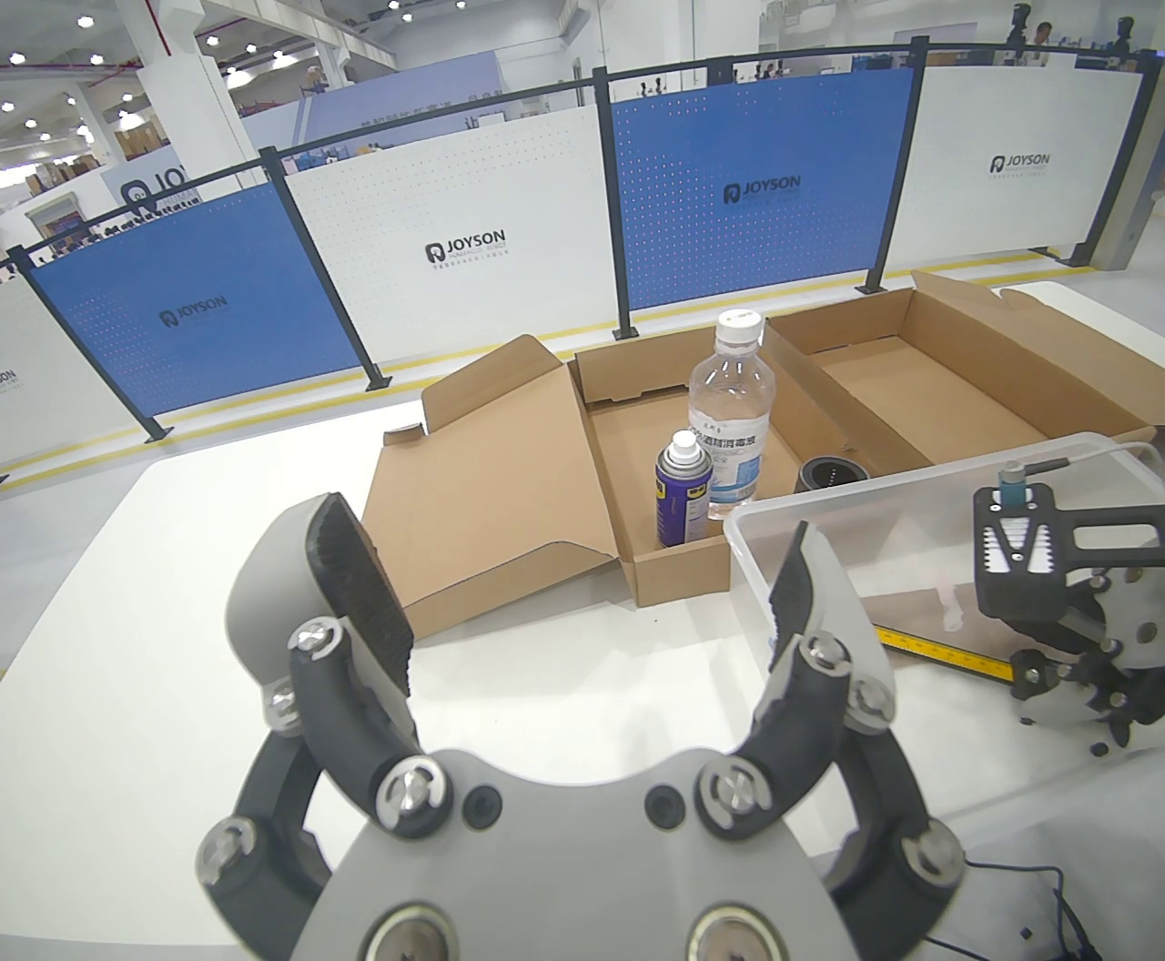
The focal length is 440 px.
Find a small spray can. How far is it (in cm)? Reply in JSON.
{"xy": [685, 465], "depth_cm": 33.0}
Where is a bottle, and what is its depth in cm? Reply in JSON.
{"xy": [734, 385], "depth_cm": 31.9}
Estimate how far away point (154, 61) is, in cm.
191.4
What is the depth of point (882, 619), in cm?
32.2
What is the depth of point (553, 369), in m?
0.535
